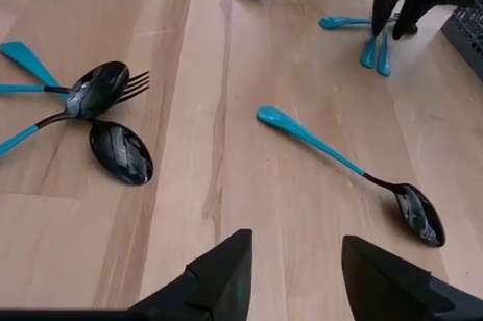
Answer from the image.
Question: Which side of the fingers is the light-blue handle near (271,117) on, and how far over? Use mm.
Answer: 8 mm to the left, roughly.

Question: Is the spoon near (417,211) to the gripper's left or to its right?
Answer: I'm going with right.

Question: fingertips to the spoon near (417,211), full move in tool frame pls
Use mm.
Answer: Move 115 mm to the right, 67 mm down and 160 mm forward.

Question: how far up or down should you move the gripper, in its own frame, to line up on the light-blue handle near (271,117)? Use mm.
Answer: Around 3 mm up, I think.

